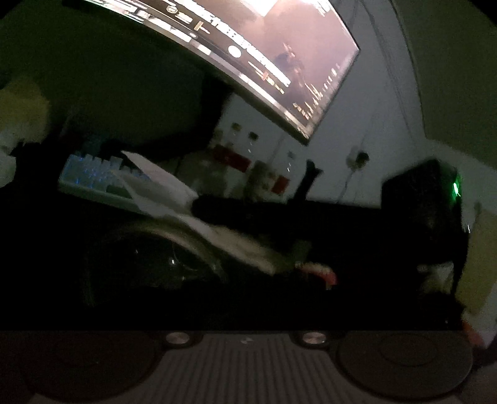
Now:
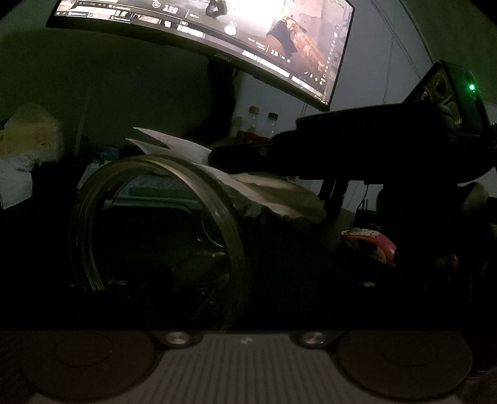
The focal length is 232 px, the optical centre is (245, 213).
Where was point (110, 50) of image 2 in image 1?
[115, 39]
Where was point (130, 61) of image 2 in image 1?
[131, 54]
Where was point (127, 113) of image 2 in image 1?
[116, 106]
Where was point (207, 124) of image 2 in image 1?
[189, 132]
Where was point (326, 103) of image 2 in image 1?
[307, 137]
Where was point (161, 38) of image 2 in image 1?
[166, 45]
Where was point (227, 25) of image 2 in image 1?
[231, 45]
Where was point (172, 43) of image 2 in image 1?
[175, 51]
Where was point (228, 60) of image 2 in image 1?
[225, 81]
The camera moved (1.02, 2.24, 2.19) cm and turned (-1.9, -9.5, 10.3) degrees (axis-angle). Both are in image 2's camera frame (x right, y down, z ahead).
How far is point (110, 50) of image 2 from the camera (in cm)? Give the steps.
In image 1: (115, 39)
Lens distortion: too large to triangulate
Estimated depth ≈ 38.3 cm
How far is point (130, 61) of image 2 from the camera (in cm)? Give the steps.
In image 1: (131, 54)
Lens distortion: too large to triangulate
Estimated depth ≈ 42.3 cm
